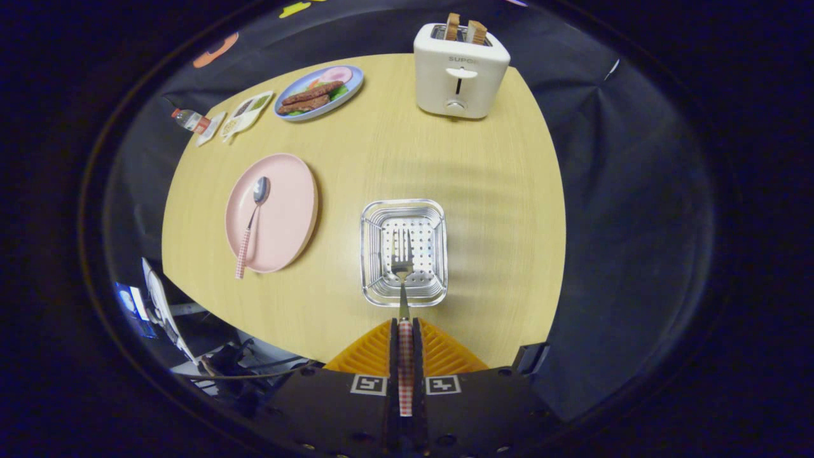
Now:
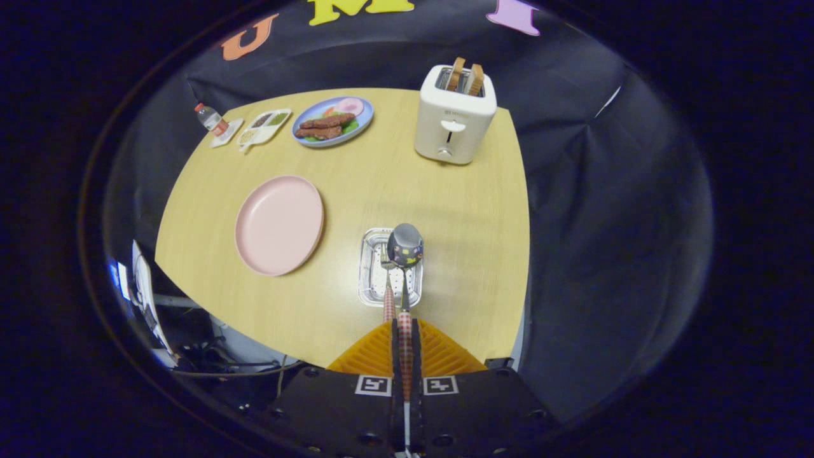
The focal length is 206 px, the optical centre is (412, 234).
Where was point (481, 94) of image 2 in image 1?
[486, 44]
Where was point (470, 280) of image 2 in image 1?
[502, 256]
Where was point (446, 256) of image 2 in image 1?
[471, 223]
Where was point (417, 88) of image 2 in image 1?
[410, 47]
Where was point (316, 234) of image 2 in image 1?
[311, 215]
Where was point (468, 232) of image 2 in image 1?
[494, 197]
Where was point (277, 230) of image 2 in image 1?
[269, 218]
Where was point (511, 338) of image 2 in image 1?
[548, 319]
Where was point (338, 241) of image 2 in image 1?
[338, 221]
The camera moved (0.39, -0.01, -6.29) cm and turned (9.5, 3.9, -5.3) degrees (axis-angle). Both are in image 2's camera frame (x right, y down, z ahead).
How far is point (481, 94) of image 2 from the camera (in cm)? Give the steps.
In image 1: (486, 44)
Lens distortion: too large to triangulate
Estimated depth ~ 25.6 cm
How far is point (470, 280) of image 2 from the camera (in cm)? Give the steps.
In image 1: (502, 256)
Lens distortion: too large to triangulate
Estimated depth ~ 31.9 cm
